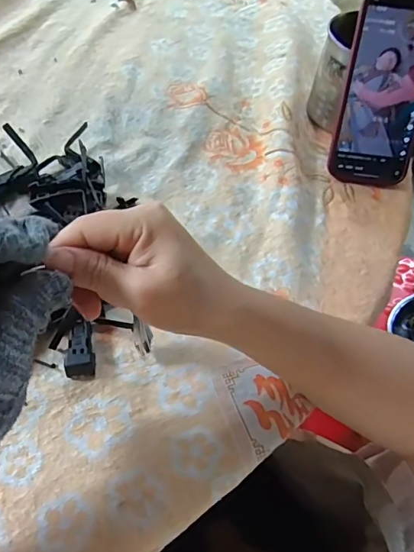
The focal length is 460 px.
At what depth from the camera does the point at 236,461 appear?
29.9cm

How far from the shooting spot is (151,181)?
445mm

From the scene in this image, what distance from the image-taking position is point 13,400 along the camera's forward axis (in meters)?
0.205

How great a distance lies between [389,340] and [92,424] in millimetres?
206

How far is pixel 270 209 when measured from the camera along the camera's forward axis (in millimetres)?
430

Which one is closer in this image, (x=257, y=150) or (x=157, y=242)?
(x=157, y=242)

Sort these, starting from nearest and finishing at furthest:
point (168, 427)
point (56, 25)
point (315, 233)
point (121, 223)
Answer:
point (121, 223), point (168, 427), point (315, 233), point (56, 25)

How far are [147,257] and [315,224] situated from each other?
0.236 m

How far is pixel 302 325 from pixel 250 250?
0.145 metres

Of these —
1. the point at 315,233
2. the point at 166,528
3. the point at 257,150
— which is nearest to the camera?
the point at 166,528

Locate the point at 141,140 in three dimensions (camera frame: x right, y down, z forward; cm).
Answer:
(-6.8, -13.8, 47.9)

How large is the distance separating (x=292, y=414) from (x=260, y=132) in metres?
0.307

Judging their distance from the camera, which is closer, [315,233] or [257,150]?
[315,233]

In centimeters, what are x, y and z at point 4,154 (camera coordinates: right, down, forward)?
(-19.8, -11.8, 45.1)

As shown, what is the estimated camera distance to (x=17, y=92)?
51.2 cm

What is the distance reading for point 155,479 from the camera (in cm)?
28.7

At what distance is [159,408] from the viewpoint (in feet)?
1.033

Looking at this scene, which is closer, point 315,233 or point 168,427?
point 168,427

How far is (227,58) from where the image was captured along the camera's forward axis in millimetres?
585

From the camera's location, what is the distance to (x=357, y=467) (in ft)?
1.462

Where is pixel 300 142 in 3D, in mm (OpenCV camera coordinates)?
(97, -138, 491)

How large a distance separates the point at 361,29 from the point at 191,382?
344 millimetres

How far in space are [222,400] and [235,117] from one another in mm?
328
